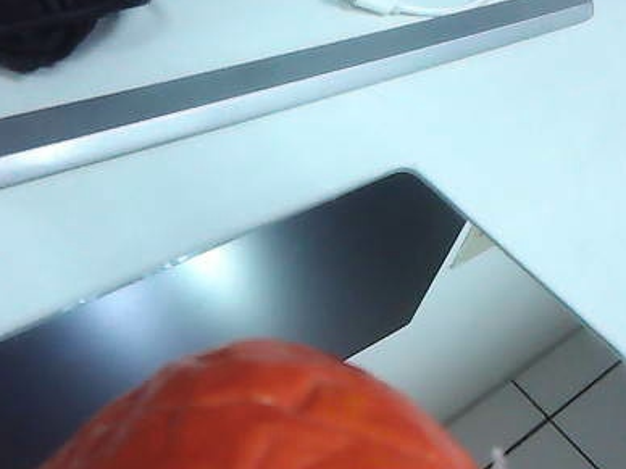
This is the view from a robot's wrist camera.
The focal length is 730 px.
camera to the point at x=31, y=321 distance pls 175 millimeters.
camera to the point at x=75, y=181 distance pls 210 millimeters.
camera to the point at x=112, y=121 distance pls 219 millimeters.
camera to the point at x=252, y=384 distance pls 91 millimeters.
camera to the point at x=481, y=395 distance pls 185 millimeters.
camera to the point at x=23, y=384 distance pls 162 millimeters.
